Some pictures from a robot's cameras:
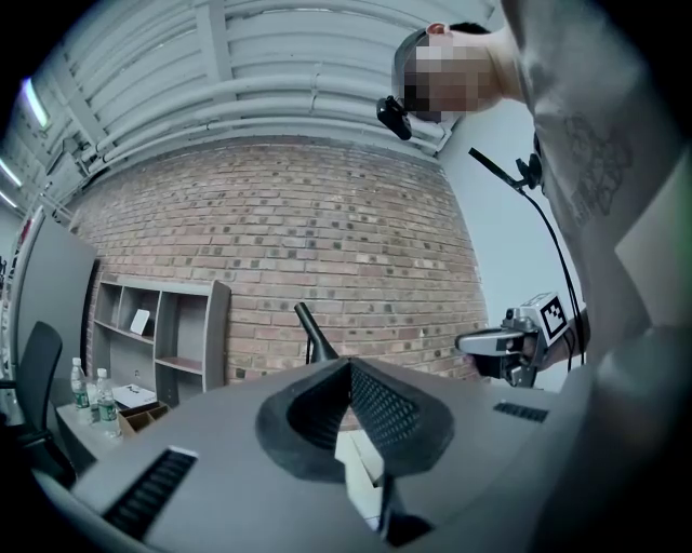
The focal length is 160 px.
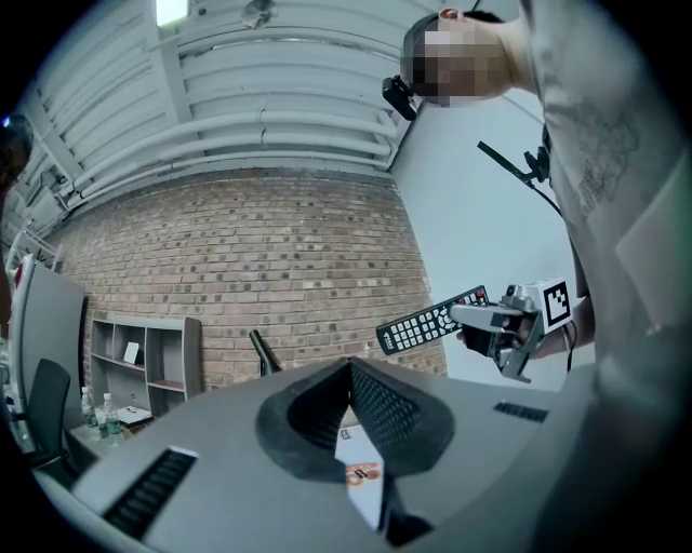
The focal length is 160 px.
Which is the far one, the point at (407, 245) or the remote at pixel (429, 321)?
point at (407, 245)
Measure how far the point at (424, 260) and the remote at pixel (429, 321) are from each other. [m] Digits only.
0.994
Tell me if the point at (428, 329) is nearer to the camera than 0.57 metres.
yes
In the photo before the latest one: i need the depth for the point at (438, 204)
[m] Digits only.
0.994
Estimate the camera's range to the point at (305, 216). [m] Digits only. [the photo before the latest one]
0.767
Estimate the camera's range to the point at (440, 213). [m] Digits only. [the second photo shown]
0.954
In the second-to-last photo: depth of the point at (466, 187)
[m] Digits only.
0.978
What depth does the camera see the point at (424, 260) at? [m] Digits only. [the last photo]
1.109
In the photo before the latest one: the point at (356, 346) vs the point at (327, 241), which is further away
point at (327, 241)
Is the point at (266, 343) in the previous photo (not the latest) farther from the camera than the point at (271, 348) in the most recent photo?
no
